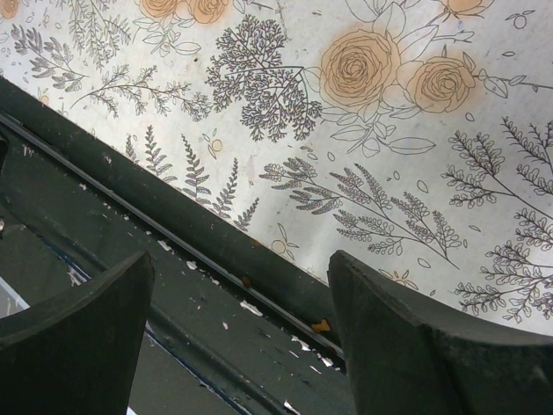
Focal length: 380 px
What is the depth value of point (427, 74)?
18.8 cm
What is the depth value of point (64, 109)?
28.8 cm
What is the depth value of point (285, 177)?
21.6 cm
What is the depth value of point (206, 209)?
24.4 cm
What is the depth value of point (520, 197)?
17.4 cm
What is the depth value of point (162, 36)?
24.9 cm
